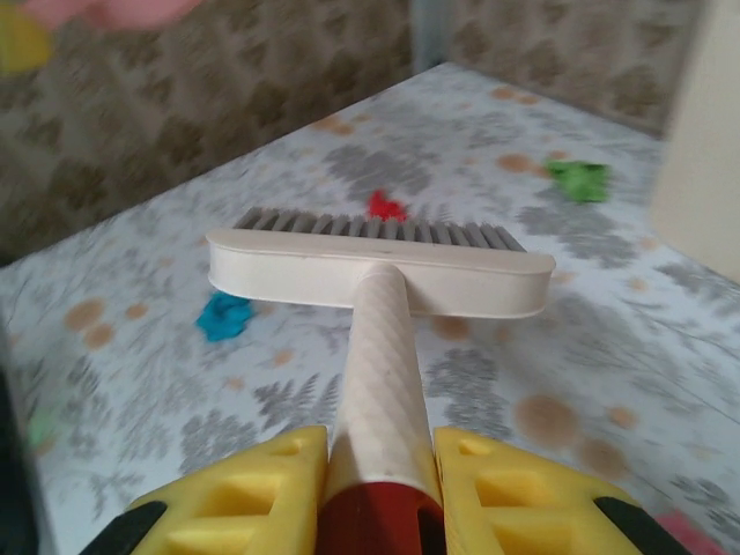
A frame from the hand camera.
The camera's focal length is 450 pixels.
**Can you tell me whether the surface at <515, 19> or the surface at <712, 96> is closer to the camera?**
the surface at <712, 96>

**what depth is the surface at <667, 165> at**
394 mm

**What's the distance to the surface at <709, 368> from the camera position?**
336 mm

